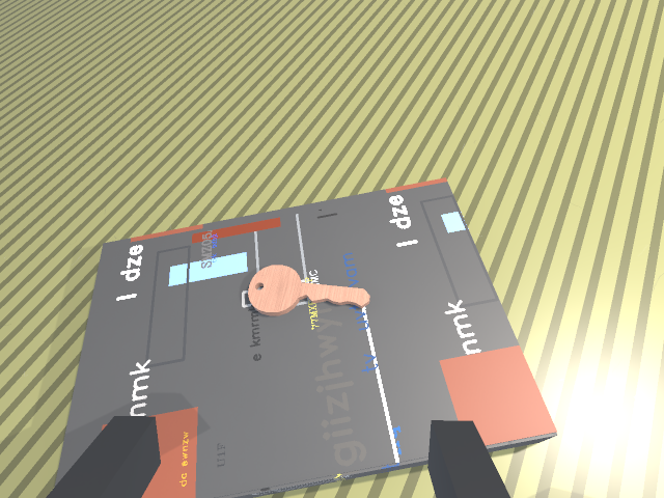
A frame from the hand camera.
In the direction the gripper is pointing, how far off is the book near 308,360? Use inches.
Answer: 2.9 in
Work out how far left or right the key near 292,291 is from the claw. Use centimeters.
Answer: 1.1 cm to the left
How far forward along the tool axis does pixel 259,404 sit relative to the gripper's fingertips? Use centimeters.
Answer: 6.1 cm
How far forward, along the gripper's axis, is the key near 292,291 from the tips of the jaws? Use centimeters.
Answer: 9.3 cm
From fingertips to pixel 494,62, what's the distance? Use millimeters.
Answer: 303 mm
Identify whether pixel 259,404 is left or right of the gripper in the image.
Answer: Left
